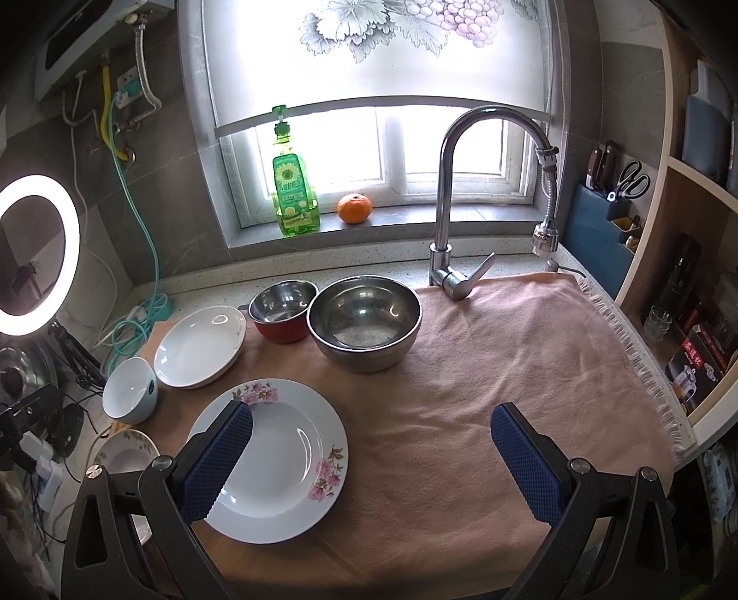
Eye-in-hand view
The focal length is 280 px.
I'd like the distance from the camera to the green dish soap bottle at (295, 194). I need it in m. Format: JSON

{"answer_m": 0.516}

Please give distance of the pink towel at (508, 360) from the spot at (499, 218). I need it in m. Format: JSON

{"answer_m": 0.393}

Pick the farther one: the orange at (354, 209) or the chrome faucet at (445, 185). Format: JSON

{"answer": "orange"}

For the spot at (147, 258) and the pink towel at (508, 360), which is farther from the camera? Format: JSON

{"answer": "spot at (147, 258)"}

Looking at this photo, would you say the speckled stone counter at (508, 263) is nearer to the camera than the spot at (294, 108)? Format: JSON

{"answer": false}

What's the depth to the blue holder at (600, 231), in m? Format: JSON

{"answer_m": 0.454}

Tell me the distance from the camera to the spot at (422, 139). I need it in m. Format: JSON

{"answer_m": 0.599}

